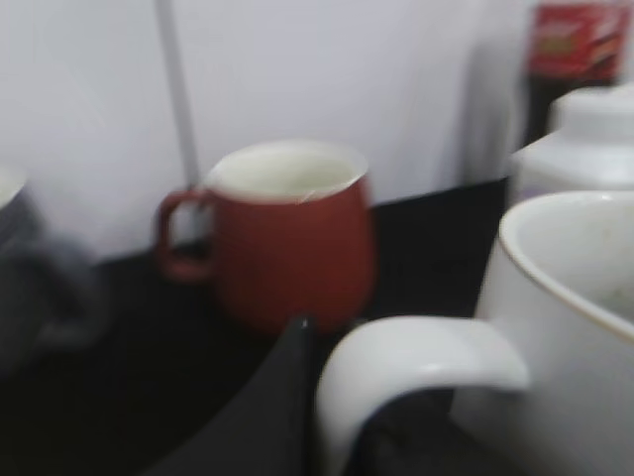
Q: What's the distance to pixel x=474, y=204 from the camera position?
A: 398 mm
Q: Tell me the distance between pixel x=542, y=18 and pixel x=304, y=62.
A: 155 mm
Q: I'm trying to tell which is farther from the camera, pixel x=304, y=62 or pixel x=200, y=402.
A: pixel x=304, y=62
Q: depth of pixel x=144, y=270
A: 309 mm
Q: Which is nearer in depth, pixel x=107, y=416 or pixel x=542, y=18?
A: pixel x=107, y=416
